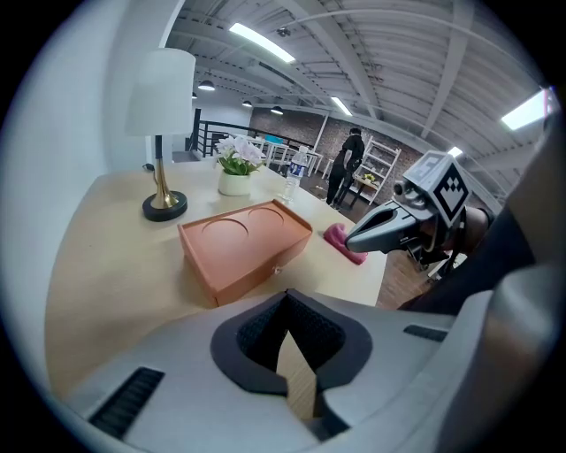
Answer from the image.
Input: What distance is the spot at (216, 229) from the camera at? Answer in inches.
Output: 8.8 inches
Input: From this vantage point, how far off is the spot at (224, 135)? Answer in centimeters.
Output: 328.9 centimeters
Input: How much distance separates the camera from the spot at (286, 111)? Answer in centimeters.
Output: 500.8 centimeters
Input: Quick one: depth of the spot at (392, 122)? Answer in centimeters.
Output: 308.5 centimeters
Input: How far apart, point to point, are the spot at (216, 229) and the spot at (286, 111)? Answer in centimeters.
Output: 698.0 centimeters
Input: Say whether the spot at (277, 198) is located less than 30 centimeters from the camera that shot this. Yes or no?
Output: no
